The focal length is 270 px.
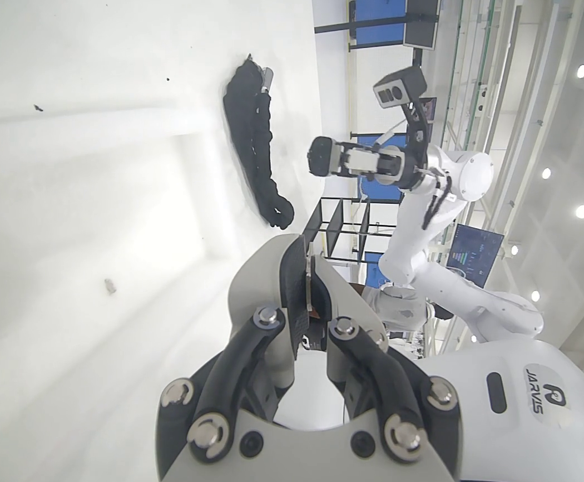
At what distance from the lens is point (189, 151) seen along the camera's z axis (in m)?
0.25

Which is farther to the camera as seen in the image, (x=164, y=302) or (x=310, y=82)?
(x=310, y=82)

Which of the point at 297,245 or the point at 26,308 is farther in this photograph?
the point at 26,308

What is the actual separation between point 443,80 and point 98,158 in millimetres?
5993

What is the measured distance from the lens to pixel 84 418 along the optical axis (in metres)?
0.17

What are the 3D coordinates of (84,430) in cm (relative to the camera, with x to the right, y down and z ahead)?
(-14.6, 13.2, 17.5)

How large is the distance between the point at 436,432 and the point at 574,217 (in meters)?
5.18

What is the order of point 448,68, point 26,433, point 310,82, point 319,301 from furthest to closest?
point 448,68 > point 310,82 > point 26,433 > point 319,301

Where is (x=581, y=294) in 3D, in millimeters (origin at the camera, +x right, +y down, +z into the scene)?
(3957, 711, 3191)

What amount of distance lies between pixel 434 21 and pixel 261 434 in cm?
250.8

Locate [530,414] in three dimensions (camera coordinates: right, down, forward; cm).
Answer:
(34.2, 24.9, 33.2)

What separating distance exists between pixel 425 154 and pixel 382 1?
12.869 feet

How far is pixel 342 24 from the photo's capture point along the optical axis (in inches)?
79.76

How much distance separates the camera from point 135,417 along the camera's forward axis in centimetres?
22.0

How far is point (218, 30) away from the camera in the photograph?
30.1 centimetres

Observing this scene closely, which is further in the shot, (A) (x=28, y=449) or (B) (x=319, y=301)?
(A) (x=28, y=449)

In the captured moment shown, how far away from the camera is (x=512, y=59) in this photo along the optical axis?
3995mm

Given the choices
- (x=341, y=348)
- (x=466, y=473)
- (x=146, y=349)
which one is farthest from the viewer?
(x=466, y=473)

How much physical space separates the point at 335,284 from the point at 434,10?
2.44 meters

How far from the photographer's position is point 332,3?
9.542 ft

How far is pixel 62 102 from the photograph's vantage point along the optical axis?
16.5cm

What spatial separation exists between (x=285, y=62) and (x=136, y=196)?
0.41 metres

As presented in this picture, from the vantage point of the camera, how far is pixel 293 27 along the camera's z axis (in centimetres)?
49.6
